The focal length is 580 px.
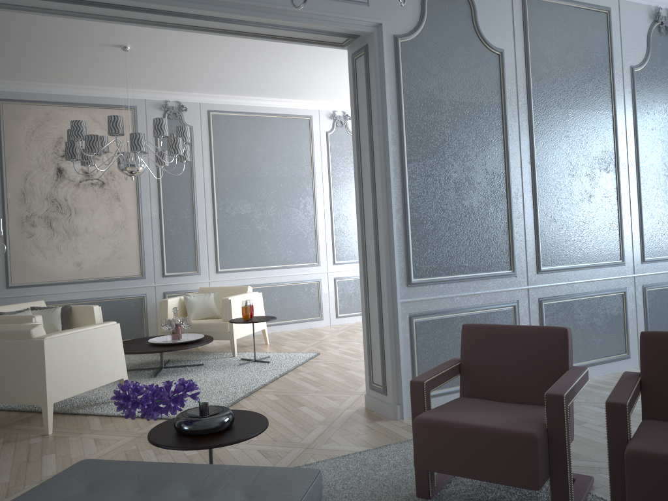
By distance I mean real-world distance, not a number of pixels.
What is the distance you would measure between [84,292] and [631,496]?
542 cm

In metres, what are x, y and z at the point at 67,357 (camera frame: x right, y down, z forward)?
(-1.62, 0.71, 3.52)

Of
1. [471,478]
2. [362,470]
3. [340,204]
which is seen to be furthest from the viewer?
[340,204]

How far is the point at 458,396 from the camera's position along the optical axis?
3438 millimetres

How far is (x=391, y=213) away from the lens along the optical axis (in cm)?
327

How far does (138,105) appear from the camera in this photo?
6.18 metres

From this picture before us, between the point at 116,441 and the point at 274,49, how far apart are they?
347 cm

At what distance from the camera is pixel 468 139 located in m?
3.53

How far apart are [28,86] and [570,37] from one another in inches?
195

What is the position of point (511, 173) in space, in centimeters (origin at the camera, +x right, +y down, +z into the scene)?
(113, -42, 367)

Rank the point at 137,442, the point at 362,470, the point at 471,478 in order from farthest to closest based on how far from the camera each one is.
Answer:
the point at 137,442
the point at 362,470
the point at 471,478

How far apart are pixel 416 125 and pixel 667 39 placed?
8.08 ft

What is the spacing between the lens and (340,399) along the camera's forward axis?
3738mm

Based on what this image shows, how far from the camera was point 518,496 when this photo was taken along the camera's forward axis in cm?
220

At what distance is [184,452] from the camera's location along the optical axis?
291cm

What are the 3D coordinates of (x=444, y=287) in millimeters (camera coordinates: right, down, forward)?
(653, 277, 3415)

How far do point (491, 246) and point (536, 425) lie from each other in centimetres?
176

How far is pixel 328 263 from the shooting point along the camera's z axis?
7127 mm

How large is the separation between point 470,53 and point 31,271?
460 cm

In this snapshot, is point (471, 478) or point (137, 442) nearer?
point (471, 478)

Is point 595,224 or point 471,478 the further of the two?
point 595,224

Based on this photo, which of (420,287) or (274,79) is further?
(274,79)

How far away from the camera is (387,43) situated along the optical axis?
3.29 m
